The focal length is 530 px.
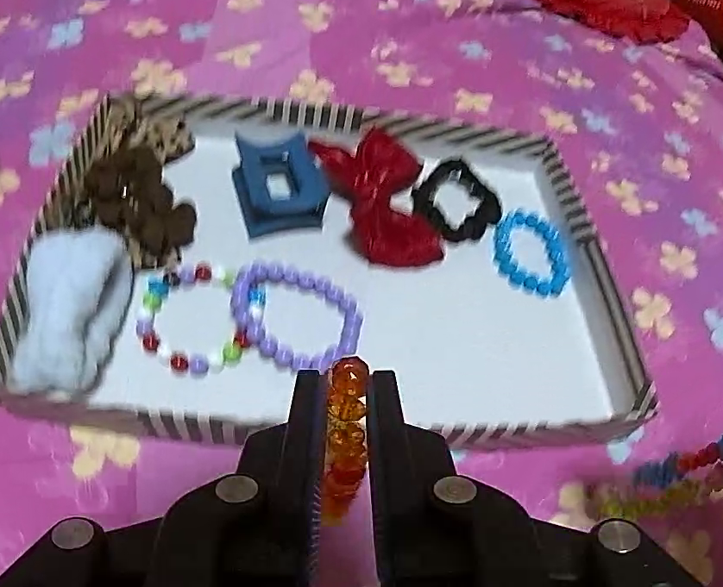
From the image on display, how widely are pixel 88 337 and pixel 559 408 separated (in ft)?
0.813

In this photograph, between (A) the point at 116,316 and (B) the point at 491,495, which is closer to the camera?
(B) the point at 491,495

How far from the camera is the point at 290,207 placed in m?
0.300

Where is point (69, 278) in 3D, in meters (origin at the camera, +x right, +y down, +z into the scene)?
(-0.138, -0.005, 0.225)

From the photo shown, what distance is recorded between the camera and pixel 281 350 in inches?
10.29

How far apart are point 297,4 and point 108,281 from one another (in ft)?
1.340

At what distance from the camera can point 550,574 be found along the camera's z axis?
65 mm

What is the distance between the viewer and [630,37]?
25.82 inches

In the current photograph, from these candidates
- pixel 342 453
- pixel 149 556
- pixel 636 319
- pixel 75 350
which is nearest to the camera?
pixel 149 556

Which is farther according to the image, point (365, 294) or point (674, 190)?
point (674, 190)

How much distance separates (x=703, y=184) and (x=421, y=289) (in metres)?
0.362

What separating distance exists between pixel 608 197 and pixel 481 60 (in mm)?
214

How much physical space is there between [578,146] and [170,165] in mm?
349

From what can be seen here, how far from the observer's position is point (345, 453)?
0.391 ft

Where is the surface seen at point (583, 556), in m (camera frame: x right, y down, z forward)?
(0.032, 0.039, 0.066)

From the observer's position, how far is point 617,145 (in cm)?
46.1

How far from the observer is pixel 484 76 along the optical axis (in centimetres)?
49.1

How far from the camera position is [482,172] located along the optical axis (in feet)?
1.261

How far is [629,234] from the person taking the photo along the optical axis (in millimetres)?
379

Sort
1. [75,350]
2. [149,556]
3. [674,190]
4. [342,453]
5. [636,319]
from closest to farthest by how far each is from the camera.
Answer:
[149,556] < [342,453] < [75,350] < [636,319] < [674,190]

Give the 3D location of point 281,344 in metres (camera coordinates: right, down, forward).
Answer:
(-0.041, 0.027, 0.272)

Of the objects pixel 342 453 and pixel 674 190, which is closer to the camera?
pixel 342 453

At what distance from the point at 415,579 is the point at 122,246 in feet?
0.765
